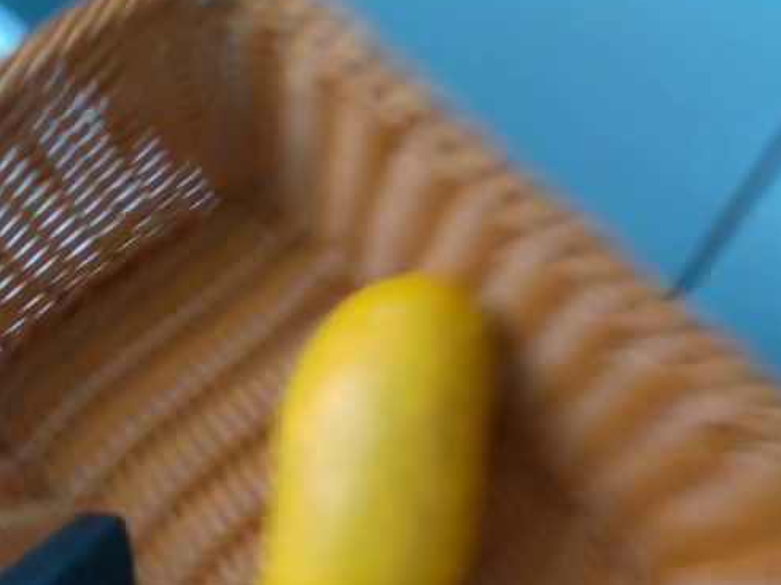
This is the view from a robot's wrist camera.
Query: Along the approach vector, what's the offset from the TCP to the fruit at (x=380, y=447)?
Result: About 13.7 centimeters.
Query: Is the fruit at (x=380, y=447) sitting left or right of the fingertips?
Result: Pretty sure it's left.
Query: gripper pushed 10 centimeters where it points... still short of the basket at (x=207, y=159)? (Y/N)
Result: Y
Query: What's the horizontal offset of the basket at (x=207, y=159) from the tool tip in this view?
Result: About 10.5 centimeters to the left, I think.
